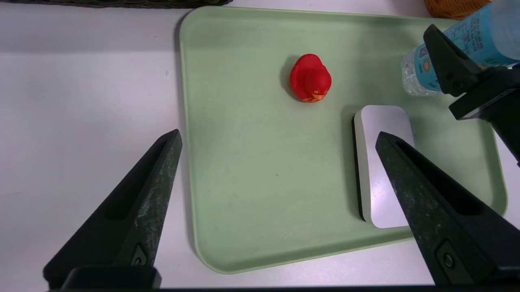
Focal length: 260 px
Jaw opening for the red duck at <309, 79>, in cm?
4.0 centimetres.

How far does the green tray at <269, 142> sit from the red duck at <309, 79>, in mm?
75 millimetres.

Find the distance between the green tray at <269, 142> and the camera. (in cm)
27.6 centimetres.

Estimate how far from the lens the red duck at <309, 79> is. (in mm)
259 millimetres.

